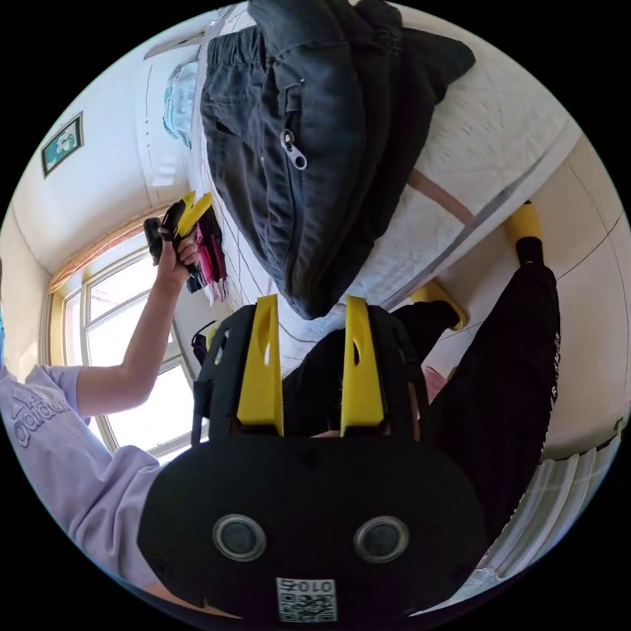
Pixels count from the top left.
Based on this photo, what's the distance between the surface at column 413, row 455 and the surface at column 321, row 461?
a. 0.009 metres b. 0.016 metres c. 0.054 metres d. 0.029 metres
d. 0.029 metres
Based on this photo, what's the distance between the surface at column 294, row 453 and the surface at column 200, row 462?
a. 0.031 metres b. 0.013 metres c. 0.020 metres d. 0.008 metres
a. 0.031 metres
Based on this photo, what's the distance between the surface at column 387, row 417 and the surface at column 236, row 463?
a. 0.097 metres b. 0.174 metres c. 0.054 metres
c. 0.054 metres
